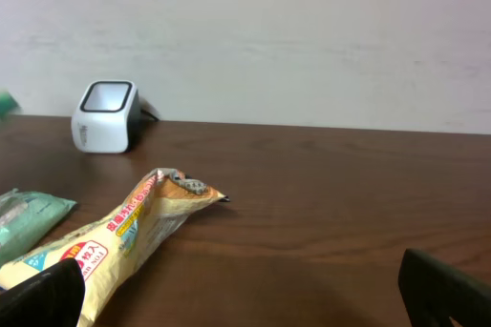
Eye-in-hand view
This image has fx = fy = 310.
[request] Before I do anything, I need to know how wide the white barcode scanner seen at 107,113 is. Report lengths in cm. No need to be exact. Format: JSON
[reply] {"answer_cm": 11}
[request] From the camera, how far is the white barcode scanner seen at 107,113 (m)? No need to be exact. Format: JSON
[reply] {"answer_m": 0.47}
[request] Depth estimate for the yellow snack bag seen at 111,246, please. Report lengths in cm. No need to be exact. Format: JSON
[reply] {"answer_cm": 24}
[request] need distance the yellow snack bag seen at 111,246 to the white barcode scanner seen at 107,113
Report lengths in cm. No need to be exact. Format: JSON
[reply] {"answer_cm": 30}
